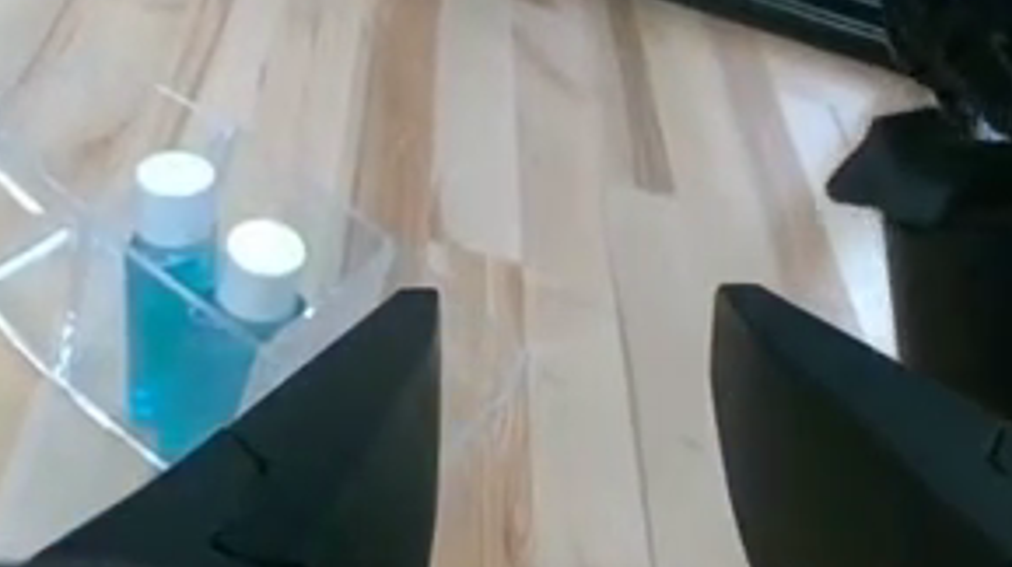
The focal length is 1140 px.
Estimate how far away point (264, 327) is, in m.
0.33
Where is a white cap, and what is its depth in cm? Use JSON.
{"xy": [264, 253], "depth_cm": 32.1}
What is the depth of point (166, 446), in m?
0.37
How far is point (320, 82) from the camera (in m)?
0.56
